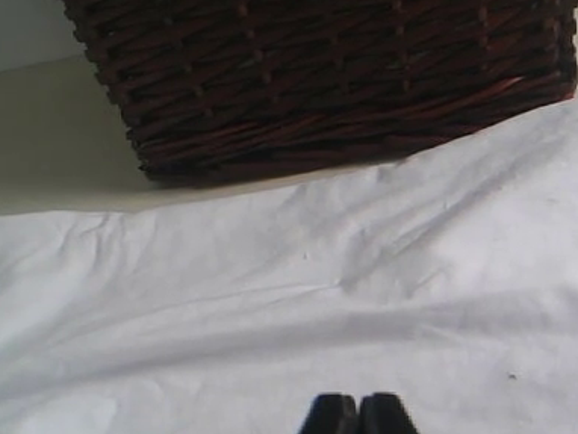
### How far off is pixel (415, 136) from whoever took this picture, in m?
0.446 meters

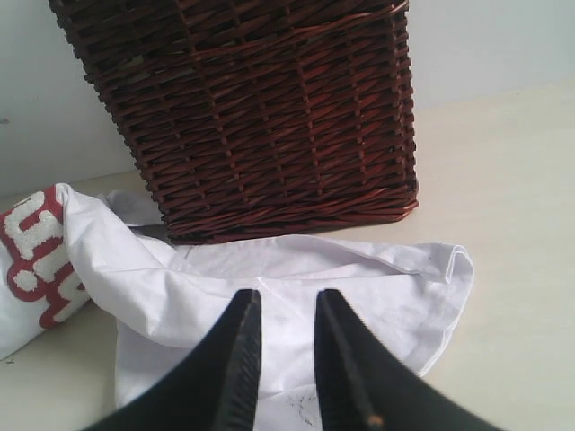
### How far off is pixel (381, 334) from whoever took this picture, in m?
0.342 meters

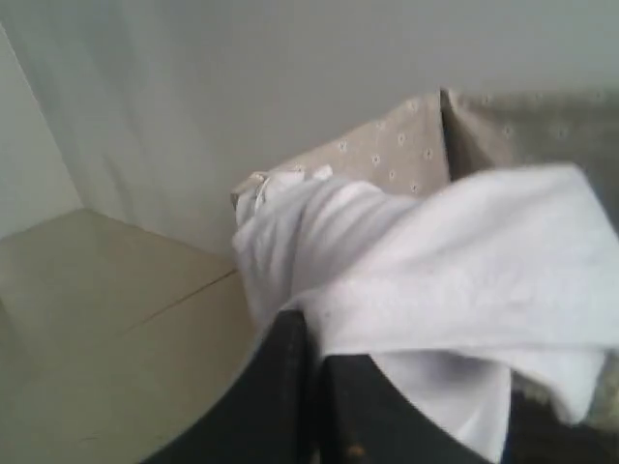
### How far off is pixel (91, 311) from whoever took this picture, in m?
1.104 meters

